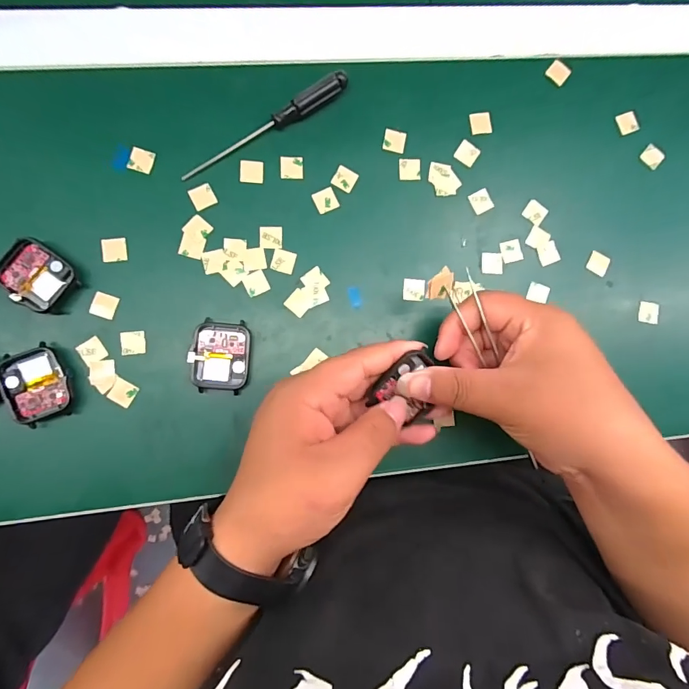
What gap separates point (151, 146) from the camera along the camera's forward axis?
28.9 cm

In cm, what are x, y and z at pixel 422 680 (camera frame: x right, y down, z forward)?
(3.8, 16.6, 20.6)

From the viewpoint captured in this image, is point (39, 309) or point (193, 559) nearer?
point (193, 559)

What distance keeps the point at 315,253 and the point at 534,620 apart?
0.26 meters

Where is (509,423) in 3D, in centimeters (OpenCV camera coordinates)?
(9.1, 4.4, 23.0)

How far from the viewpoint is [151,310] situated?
0.924 ft

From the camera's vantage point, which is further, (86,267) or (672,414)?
(672,414)

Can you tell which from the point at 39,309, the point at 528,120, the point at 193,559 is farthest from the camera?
the point at 528,120

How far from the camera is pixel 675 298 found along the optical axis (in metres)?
0.32

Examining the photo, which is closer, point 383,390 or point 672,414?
point 383,390

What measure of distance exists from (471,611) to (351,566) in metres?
0.07

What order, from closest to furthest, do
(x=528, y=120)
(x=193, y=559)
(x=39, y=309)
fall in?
1. (x=193, y=559)
2. (x=39, y=309)
3. (x=528, y=120)

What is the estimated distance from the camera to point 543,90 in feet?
1.04

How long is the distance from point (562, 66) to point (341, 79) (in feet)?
0.57

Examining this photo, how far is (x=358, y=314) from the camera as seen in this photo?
0.969 feet

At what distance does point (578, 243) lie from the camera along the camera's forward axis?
0.32m

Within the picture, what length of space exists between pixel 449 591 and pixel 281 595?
96mm

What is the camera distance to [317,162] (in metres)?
0.30

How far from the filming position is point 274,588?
235mm

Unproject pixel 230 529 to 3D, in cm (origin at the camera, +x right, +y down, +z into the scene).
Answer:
(-6.1, 9.9, 22.4)

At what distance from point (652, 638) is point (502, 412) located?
129 mm

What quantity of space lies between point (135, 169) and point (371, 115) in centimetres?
17.0

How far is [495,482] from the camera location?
32.7 cm
